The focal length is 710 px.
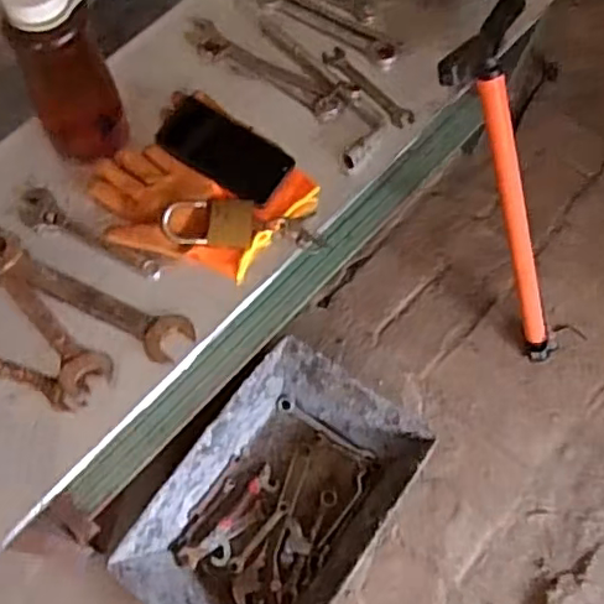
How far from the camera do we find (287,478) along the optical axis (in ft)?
3.971

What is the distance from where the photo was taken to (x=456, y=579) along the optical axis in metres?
1.141

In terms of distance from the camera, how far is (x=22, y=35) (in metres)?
0.696

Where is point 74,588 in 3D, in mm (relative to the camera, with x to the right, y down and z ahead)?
(-376, 474, 1149)

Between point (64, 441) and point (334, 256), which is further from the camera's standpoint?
point (334, 256)

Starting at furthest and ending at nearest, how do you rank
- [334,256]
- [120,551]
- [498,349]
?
[498,349]
[334,256]
[120,551]

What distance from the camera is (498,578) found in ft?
3.750

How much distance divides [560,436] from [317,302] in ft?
1.606

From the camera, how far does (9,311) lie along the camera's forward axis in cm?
78.4

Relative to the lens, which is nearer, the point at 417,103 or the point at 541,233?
the point at 417,103

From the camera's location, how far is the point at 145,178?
838 millimetres

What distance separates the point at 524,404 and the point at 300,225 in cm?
67.2

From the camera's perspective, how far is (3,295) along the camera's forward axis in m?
0.794

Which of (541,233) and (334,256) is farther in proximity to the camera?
(541,233)

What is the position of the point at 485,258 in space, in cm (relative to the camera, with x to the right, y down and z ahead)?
(35.5, -8.5, 139.0)

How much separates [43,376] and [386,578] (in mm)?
683

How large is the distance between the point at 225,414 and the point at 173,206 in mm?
467

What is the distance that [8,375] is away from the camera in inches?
29.79

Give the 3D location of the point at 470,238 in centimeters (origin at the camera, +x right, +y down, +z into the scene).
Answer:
(33.0, -12.5, 140.5)

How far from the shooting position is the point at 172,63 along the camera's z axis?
91.4 centimetres

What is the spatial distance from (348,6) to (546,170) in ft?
2.198

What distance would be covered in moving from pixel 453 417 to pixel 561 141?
66.7cm

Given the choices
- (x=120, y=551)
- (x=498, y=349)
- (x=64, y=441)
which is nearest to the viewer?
(x=64, y=441)
